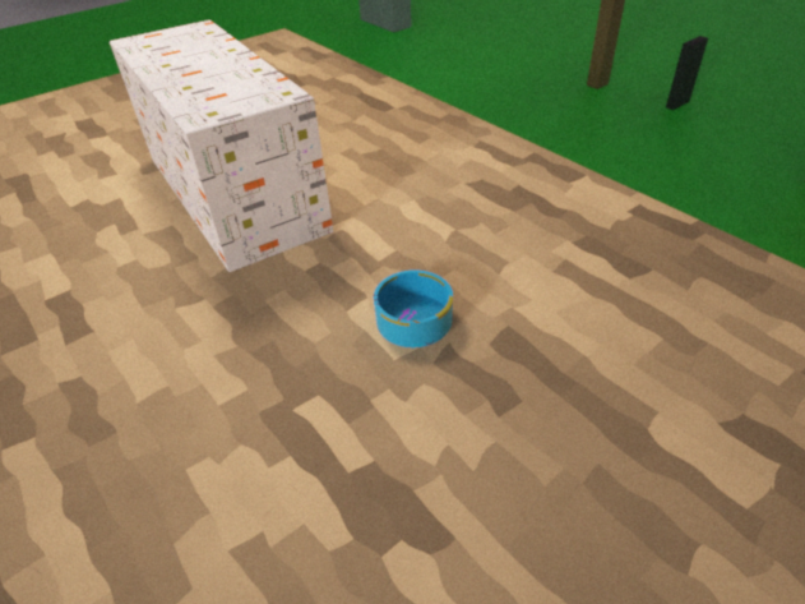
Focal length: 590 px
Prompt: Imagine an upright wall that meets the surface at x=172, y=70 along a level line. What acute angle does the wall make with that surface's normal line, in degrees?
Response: 0 degrees.

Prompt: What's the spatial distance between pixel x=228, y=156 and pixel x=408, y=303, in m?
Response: 0.162 m.

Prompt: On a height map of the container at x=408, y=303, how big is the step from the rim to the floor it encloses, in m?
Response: 0.021 m.

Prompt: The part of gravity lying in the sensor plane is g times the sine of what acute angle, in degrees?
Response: 48 degrees.

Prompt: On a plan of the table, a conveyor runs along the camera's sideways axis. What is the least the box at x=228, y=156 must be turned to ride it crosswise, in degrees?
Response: 31 degrees.

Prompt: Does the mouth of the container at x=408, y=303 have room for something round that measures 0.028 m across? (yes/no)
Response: Yes.

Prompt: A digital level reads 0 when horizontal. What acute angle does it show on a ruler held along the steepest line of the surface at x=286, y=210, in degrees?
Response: 90 degrees.

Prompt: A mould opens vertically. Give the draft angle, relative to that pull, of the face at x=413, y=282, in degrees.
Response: 1 degree.

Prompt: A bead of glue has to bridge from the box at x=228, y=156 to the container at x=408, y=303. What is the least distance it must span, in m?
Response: 0.101 m.

